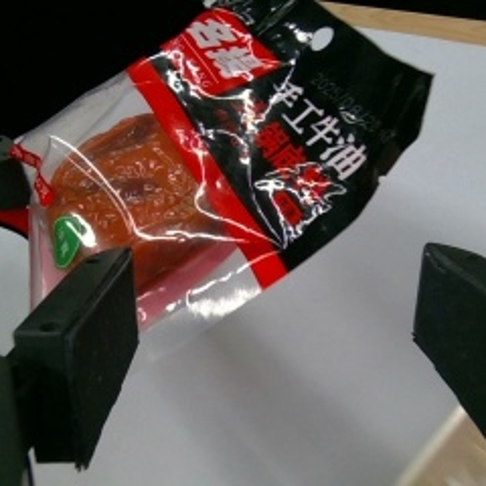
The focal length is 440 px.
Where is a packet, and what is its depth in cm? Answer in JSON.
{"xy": [209, 165], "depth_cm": 13.2}
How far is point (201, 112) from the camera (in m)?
0.14
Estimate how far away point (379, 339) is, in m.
0.22
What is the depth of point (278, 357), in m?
0.23
